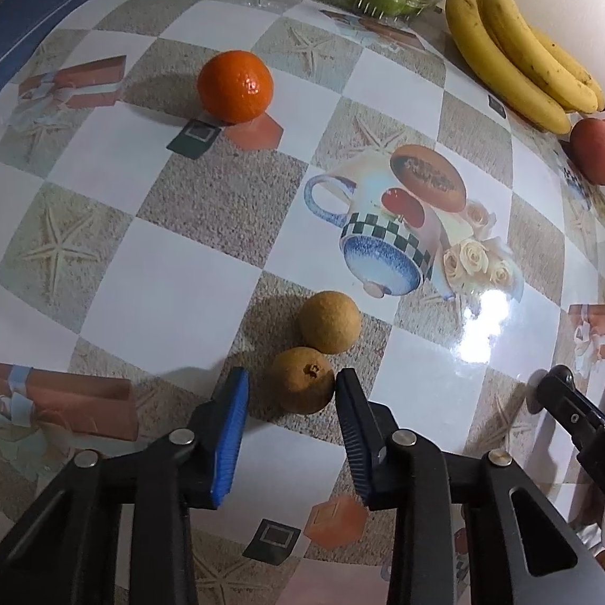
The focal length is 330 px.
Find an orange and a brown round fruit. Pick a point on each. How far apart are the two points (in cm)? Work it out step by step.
Orange: at (235, 84), depth ≈ 12.7 cm
Brown round fruit: at (329, 318), depth ≈ 12.2 cm
Gap in the image plane ≈ 11.3 cm
Depth gap = 12.7 - 12.2 = 0.5 cm
Distance = √(gap in the image plane² + depth gap²) = √(11.3² + 0.5²) = 11.3 cm
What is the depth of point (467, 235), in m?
0.166
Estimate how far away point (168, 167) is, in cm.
14.5
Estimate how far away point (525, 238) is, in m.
0.175
